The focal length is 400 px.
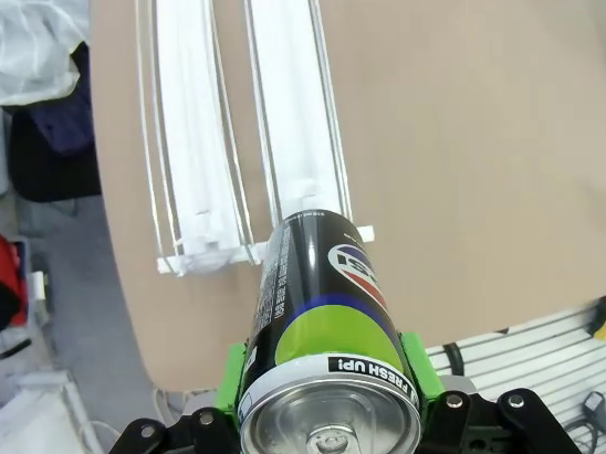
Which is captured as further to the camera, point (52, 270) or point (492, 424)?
point (52, 270)

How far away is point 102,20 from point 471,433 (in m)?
0.544

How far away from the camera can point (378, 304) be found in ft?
0.430

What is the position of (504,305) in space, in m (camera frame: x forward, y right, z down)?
(0.463, 0.258, 0.100)

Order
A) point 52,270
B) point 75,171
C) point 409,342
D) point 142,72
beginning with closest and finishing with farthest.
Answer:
point 409,342 < point 142,72 < point 75,171 < point 52,270

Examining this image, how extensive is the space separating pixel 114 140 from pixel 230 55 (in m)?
0.169

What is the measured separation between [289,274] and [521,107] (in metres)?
0.437

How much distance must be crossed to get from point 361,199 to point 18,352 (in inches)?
66.81

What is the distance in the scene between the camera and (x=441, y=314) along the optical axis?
463mm

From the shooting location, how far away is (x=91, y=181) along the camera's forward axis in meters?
0.936

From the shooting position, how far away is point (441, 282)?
0.459 meters

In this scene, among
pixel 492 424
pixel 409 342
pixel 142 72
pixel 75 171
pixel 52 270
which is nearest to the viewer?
pixel 492 424

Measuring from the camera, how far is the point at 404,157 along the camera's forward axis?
0.444 meters

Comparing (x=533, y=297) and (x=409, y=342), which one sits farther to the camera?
(x=533, y=297)

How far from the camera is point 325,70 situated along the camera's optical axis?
429 millimetres

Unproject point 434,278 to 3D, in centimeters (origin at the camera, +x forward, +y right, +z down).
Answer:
(45.8, 15.6, 6.2)

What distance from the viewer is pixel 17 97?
0.804 metres

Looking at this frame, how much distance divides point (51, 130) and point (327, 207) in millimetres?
837

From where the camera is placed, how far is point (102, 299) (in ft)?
4.483

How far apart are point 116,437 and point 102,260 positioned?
774mm

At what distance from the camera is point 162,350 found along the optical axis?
46.7 centimetres

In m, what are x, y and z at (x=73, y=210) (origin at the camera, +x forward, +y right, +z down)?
(1.341, -0.861, -0.065)

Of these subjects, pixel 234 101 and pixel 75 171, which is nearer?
pixel 234 101
